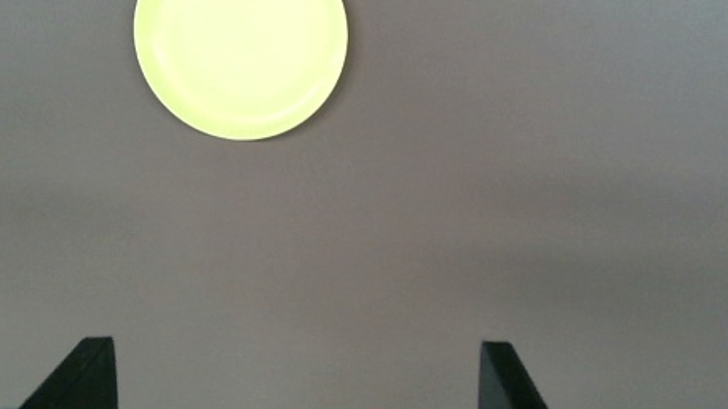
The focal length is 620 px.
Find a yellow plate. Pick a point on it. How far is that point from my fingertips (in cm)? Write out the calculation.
Where the fingertips would meet: pixel (305, 356), depth ≈ 16.4 cm
Yellow plate: pixel (240, 29), depth ≈ 54.3 cm
Ahead = object depth − fingertip depth = 54.3 − 16.4 = 37.9 cm
Right of the fingertips ≈ -8.2 cm
Down from the fingertips ≈ -15.0 cm
Total distance = √(ahead² + right² + down²) = √(37.9² + (-8.2)² + (-15.0)²) = 41.6 cm
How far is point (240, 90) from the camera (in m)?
0.55
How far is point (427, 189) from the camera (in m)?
0.57
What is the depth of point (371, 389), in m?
0.61
